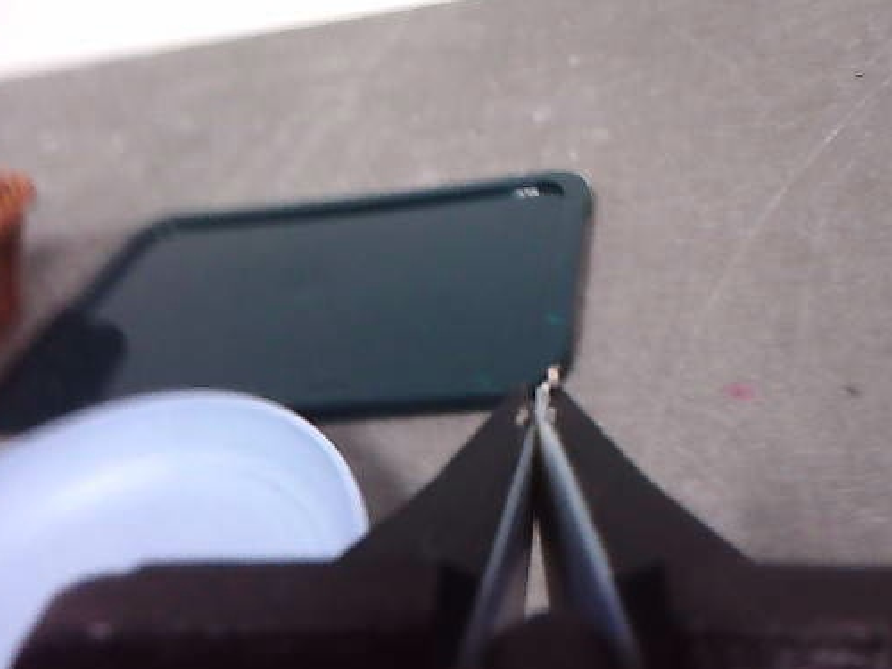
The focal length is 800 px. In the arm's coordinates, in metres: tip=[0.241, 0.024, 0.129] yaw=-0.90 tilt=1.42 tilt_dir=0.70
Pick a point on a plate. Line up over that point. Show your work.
Plate: pixel (129, 486)
Going straight down, the gripper lands: below the picture
Gap right in the picture ≈ -0.179 m
Gap up in the picture ≈ 0.129 m
Picture right, in the arm's axes = (cos(yaw), sin(yaw)) = (cos(-0.90), sin(-0.90)) = (0.622, -0.783)
Picture up, in the arm's axes = (-sin(yaw), cos(yaw)) = (0.783, 0.622)
Move = gap right × picture right + gap up × picture up = -0.179 × (0.622, -0.783) + 0.129 × (0.783, 0.622) = (-0.010, 0.220) m
Target = tip + move = (0.241, 0.024) + (-0.010, 0.220) = (0.231, 0.244) m
Length of the move = √((-0.010)² + 0.220²) = 0.220 m
Already lined up (within 0.02 m)? 0.220 ≥ 0.02, so no
